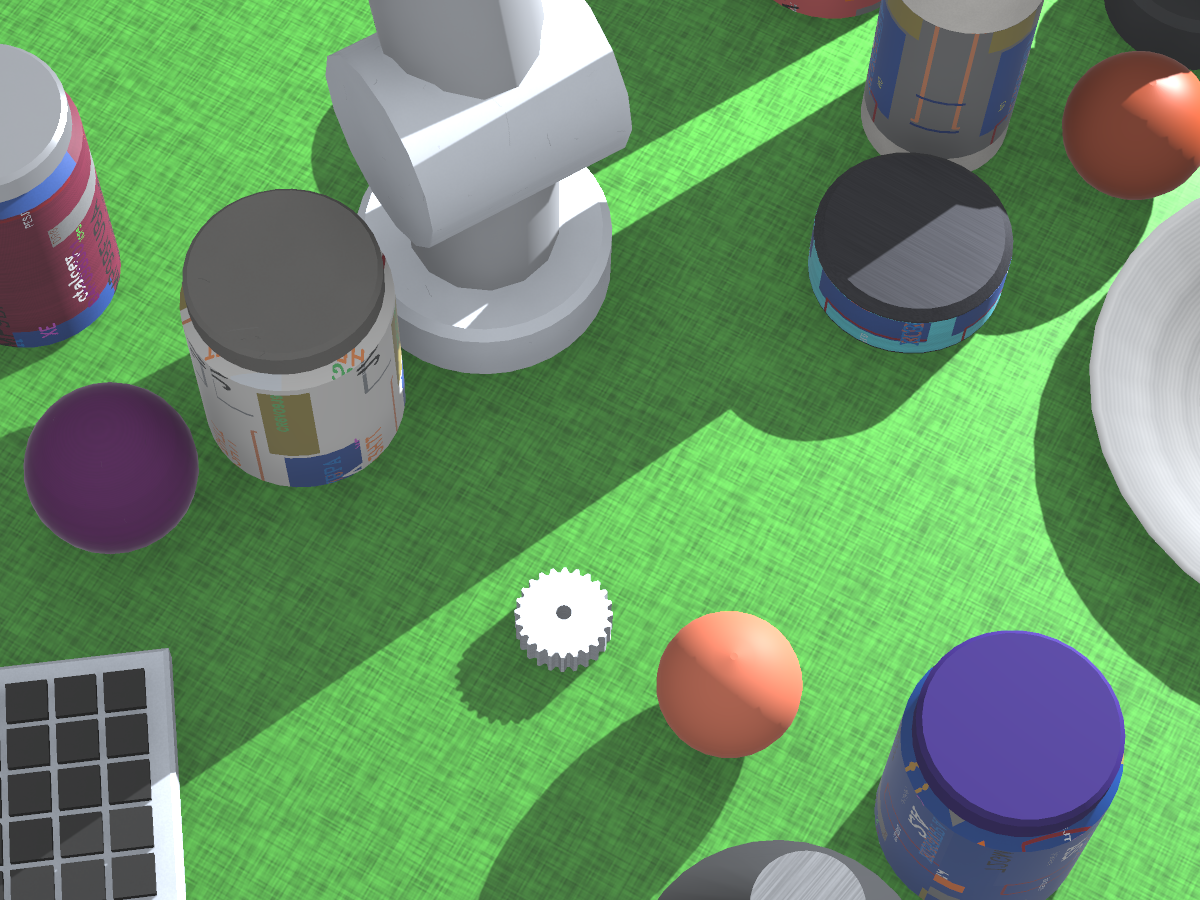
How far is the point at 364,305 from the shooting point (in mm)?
956

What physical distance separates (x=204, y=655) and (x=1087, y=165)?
1.408 ft

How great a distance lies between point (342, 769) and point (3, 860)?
133 millimetres

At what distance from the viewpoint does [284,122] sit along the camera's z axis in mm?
1125

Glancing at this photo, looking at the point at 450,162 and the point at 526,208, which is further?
the point at 526,208

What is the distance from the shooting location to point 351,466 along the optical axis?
3.383 feet

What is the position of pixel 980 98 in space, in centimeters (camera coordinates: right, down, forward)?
(16.2, -14.9, 106.6)

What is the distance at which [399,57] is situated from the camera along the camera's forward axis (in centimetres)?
93.3

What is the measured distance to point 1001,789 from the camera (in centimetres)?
87.4

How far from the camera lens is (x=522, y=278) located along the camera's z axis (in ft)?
3.432

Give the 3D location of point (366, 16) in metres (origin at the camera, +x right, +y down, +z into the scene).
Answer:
(-0.107, -0.199, 1.152)

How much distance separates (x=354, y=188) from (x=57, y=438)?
201 mm

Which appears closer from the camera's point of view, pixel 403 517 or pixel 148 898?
pixel 148 898

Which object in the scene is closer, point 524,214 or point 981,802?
point 981,802

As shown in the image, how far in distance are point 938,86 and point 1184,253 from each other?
0.132 m

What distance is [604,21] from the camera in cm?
115.3

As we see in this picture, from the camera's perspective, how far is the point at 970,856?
898 mm
